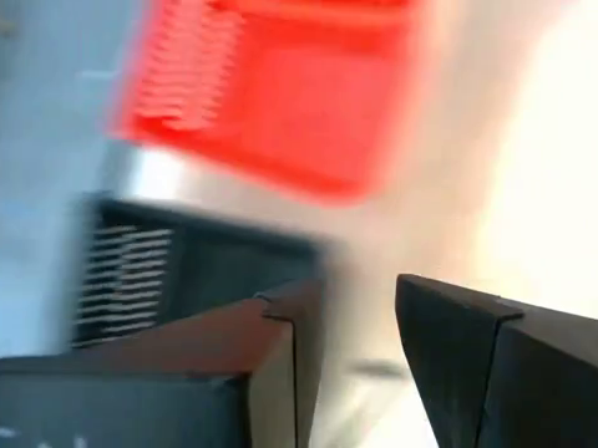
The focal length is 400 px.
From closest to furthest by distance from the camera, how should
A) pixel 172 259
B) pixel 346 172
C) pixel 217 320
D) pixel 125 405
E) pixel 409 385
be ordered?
pixel 125 405
pixel 217 320
pixel 409 385
pixel 346 172
pixel 172 259

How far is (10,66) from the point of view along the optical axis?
4.710ft

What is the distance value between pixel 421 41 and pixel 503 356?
406 millimetres

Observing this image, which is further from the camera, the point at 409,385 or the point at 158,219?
the point at 158,219

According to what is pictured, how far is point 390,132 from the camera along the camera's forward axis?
1.293ft

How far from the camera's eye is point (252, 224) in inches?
17.51

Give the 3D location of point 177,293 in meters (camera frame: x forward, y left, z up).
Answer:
(0.466, 0.137, -0.079)

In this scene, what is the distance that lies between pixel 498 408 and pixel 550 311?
18 millimetres

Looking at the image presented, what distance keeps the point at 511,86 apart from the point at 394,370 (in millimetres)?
275

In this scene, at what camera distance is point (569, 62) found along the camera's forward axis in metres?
0.331

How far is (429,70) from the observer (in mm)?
388

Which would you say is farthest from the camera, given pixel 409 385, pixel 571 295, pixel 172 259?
pixel 172 259

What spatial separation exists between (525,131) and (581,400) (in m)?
0.353

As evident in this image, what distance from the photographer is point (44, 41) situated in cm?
135.3

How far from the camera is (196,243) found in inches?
18.41

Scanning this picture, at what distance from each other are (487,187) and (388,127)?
0.113 metres

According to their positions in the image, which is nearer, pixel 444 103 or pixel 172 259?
pixel 444 103

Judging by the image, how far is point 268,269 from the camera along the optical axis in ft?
1.393

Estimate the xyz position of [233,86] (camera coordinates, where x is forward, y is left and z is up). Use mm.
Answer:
(479, 75, 161)

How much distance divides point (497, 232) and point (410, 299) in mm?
283

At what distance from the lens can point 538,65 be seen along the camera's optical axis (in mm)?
342

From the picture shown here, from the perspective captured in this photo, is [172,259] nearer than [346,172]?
No

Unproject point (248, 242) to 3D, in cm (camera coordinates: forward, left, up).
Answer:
(44.1, 5.4, -2.0)
